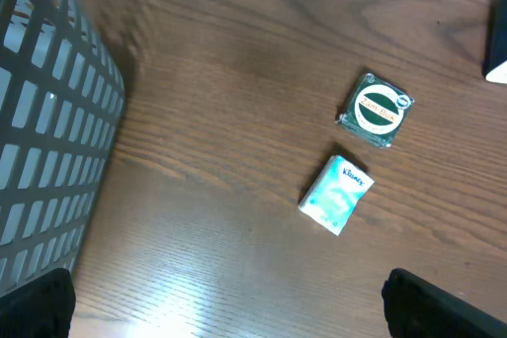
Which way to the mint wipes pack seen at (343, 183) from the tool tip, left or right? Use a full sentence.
In the photo, the mint wipes pack seen at (343, 183) is found to the right of the gripper.
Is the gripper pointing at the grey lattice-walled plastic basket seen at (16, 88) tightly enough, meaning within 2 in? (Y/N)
N.
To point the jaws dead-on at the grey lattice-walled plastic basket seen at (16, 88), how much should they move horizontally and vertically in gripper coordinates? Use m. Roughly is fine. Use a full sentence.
Aligning the claw with the grey lattice-walled plastic basket seen at (16, 88) in the end effector's frame takes 0.11 m left and 0.04 m up.
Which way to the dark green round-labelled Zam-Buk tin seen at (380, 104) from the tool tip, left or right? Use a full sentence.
To line up with the dark green round-labelled Zam-Buk tin seen at (380, 104), the gripper must shift right.
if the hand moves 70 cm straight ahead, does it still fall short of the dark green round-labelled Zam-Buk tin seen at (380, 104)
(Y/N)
N.
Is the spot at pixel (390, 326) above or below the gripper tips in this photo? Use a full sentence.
The spot at pixel (390, 326) appears below the gripper tips in the photo.
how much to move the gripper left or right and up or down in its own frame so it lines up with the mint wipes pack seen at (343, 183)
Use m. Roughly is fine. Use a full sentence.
The alignment correction needed for the mint wipes pack seen at (343, 183) in gripper coordinates is 0.13 m right and 0.09 m down.
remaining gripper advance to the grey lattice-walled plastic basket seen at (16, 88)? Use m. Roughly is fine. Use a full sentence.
The grey lattice-walled plastic basket seen at (16, 88) lies ahead of the gripper tips, along the gripper axis, by 0.10 m.
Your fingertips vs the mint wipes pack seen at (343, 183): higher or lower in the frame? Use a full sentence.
In the frame, the fingertips appear lower than the mint wipes pack seen at (343, 183).
